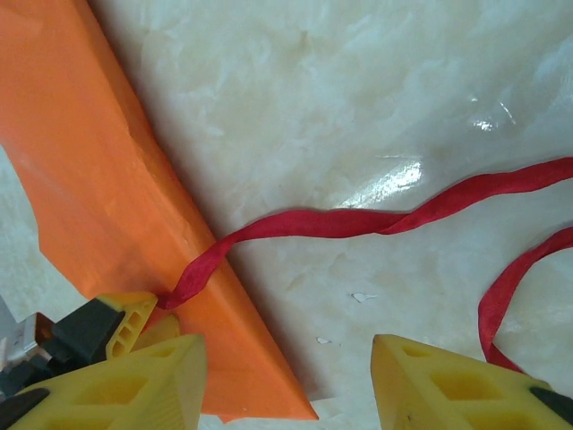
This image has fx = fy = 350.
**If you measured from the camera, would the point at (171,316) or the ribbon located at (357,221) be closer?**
ribbon located at (357,221)

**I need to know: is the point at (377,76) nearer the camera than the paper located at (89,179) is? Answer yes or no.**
yes

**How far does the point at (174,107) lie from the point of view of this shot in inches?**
10.3

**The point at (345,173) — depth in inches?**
8.0

